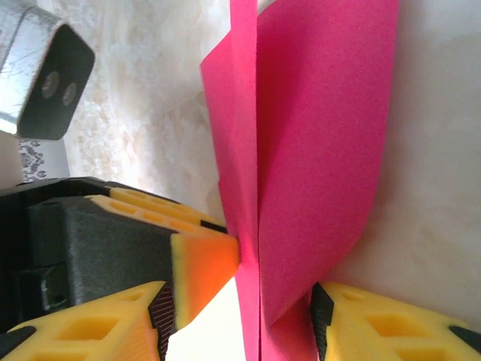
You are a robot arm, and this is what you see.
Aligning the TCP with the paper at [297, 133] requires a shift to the right.
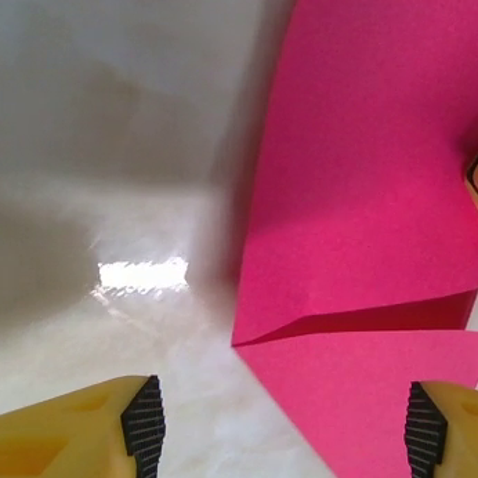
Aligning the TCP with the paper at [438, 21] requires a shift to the right.
